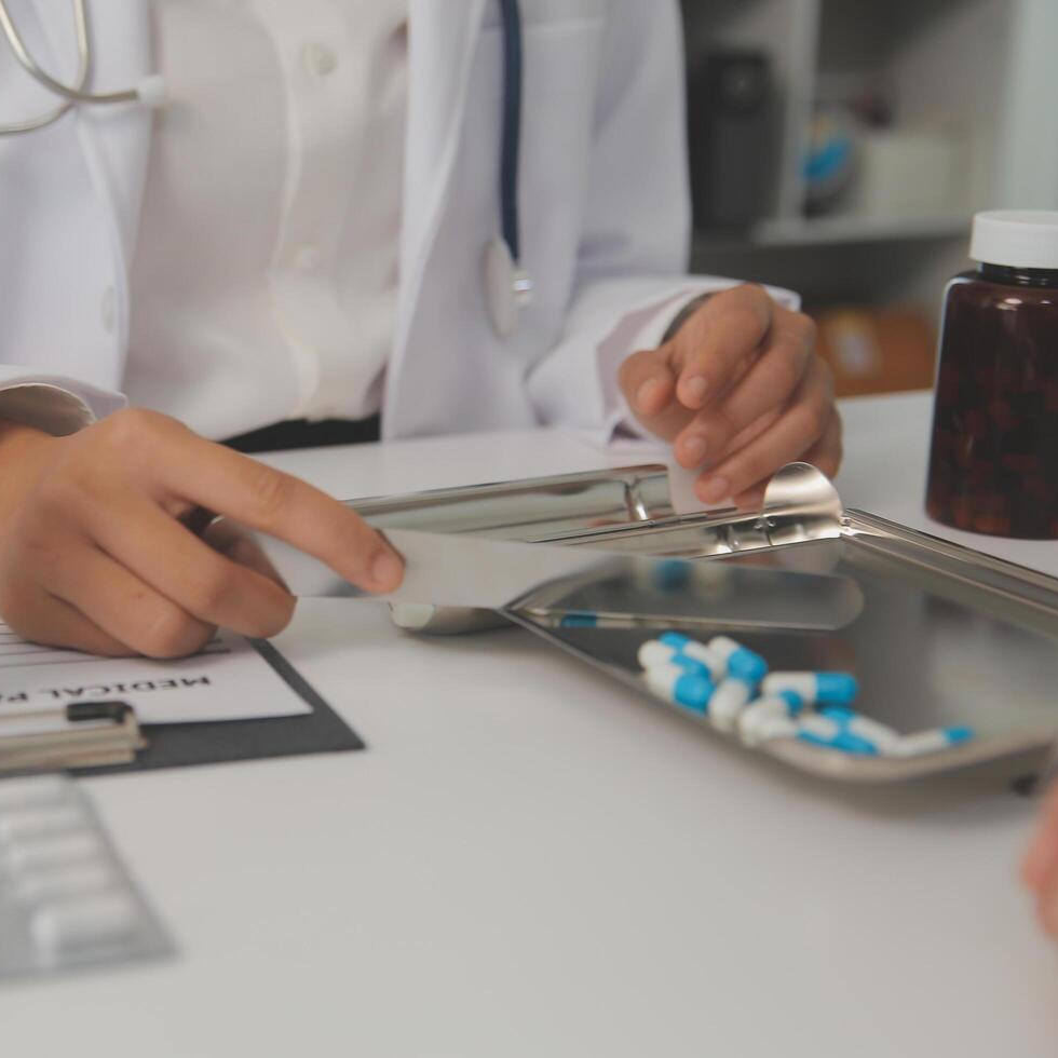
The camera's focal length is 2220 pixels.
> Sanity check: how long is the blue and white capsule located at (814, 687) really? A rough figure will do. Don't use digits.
Two centimetres.
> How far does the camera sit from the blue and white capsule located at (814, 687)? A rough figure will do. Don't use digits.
Fifty-four centimetres.
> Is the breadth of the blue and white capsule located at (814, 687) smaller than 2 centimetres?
Yes.
